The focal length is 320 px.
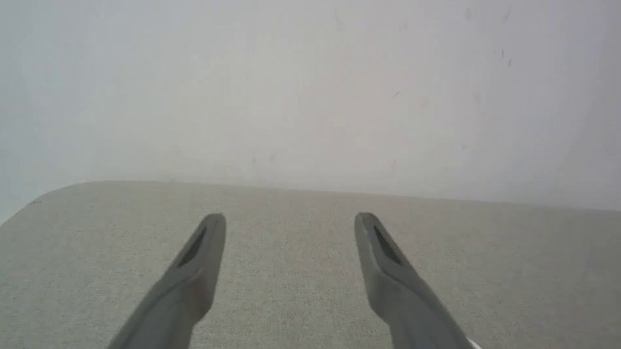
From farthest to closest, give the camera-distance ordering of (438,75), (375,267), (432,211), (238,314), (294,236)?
1. (438,75)
2. (432,211)
3. (294,236)
4. (238,314)
5. (375,267)

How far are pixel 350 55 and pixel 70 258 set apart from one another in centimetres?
45.8

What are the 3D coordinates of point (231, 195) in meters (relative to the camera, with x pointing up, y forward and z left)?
(-0.029, 0.435, 0.108)

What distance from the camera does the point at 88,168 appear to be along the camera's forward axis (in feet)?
1.952

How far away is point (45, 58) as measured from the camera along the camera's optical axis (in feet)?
1.611

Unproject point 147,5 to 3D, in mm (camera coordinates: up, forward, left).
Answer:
(251, 464, 242)

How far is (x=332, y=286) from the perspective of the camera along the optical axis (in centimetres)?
29.1

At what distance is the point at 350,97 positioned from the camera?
0.552 m

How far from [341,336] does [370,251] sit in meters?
0.190

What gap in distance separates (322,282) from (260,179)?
36.1 cm

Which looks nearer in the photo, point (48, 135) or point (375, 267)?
point (375, 267)

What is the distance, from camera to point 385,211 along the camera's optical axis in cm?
42.1

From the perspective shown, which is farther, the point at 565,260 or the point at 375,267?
the point at 565,260

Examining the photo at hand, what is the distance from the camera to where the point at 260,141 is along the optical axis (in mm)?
587

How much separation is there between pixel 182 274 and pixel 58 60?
1.971 feet

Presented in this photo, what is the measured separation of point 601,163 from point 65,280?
906 millimetres

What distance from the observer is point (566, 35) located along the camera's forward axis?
0.518 metres

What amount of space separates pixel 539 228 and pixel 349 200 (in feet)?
0.809

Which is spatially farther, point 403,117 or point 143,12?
point 403,117

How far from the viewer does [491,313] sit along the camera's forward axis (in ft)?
0.907

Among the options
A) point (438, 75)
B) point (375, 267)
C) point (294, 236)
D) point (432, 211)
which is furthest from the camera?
point (438, 75)

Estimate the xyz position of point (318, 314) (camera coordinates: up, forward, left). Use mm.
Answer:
(-115, 261, -6)

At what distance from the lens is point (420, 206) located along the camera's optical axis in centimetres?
44.4
